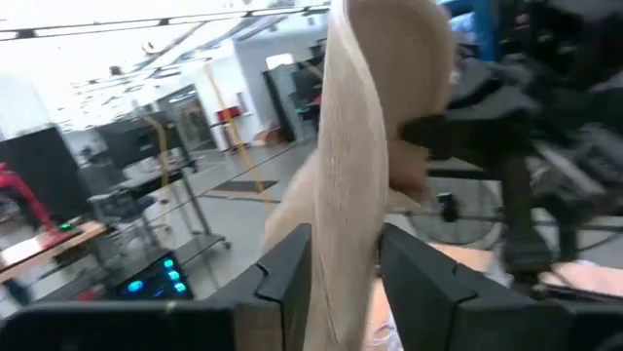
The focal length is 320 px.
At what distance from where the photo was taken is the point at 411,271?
76 mm

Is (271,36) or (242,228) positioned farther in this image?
(271,36)

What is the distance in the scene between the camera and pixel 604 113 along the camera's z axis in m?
0.212

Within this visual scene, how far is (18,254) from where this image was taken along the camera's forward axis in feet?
6.703

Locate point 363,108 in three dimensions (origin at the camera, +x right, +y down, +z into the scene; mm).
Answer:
(16, -22, 101)

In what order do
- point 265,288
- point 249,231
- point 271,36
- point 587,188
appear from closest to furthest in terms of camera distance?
point 265,288, point 587,188, point 249,231, point 271,36

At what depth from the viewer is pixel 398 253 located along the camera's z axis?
85 millimetres

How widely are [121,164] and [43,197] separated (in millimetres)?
587

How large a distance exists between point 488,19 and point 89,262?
3002 millimetres

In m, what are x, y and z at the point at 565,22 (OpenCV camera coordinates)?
(0.154, -0.096, 0.192)

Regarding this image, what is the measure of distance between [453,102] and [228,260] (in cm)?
294.7

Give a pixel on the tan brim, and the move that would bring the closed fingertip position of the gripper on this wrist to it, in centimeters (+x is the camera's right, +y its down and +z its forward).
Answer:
(350, 185), offset (0.2, -1.7, -0.4)

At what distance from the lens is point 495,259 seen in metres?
0.790

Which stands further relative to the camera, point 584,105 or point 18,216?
point 18,216

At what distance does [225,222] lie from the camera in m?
3.773

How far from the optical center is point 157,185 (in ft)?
9.604

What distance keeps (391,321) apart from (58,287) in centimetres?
251.4

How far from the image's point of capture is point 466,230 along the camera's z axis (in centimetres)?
205.7
